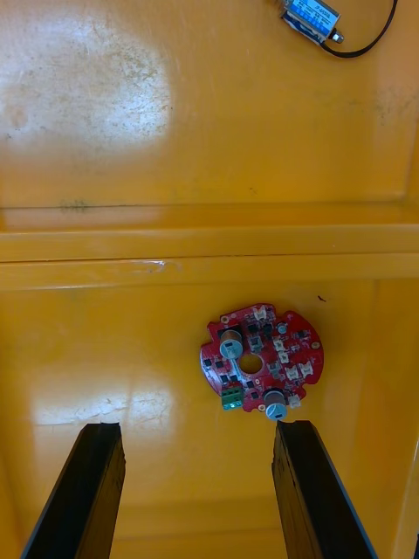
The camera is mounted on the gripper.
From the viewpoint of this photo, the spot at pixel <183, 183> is 0.228 m away.
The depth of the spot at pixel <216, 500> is 0.312 m.
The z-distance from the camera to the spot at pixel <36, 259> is 0.175 m.
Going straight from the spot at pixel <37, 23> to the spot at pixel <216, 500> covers 0.389 m.
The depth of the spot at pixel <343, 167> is 0.230 m.
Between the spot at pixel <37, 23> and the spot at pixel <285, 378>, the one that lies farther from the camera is the spot at pixel <285, 378>.
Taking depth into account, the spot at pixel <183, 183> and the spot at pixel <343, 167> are 0.108 m apart.
